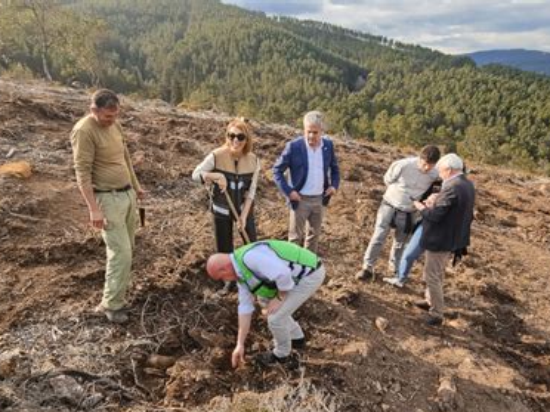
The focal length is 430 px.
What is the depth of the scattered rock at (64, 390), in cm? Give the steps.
Edges: (49, 379), (84, 397)
True span ~ 26.2 cm
Span in the image = sqrt((84 - 49)**2 + (397 - 379)**2) = 39 px
Distance from the camera = focal length * true span / span in the image = 430 * 26.2 / 39 = 288.9 cm
